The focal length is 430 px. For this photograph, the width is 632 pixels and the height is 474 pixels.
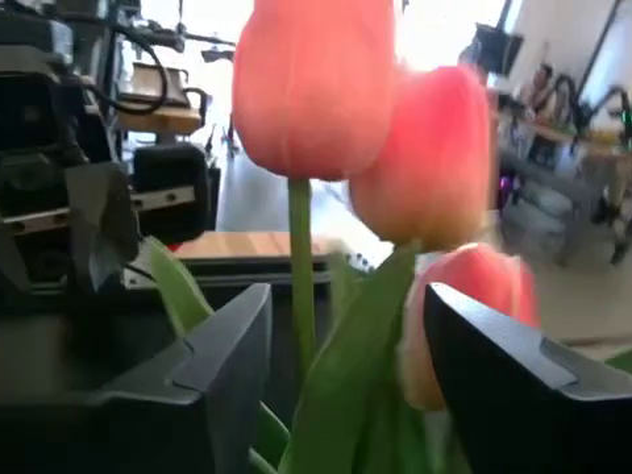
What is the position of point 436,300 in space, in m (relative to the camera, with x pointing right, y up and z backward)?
(0.027, -0.014, -0.096)

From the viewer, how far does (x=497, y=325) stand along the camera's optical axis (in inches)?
3.12

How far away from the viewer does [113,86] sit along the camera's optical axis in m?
0.43

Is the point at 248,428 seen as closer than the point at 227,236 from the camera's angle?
Yes

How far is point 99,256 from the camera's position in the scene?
7.50 inches

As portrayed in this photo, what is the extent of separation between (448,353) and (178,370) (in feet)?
0.18

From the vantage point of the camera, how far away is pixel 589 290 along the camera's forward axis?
2.62 metres

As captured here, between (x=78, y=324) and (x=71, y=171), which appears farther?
(x=78, y=324)

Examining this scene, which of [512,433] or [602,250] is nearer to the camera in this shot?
[512,433]

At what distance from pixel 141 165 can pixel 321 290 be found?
37.1cm

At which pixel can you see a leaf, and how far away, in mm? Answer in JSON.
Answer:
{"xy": [368, 356], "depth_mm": 133}

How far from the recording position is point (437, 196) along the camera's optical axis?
0.13 meters

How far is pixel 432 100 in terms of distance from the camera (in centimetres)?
12.9

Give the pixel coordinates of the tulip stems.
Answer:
(299, 275)

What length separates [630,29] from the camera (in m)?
3.32

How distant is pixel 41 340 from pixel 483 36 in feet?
13.33

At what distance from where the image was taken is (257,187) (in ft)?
10.98

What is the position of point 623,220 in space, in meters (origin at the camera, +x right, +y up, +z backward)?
(2.207, 0.119, -3.023)

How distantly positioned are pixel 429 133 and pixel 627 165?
10.610 ft
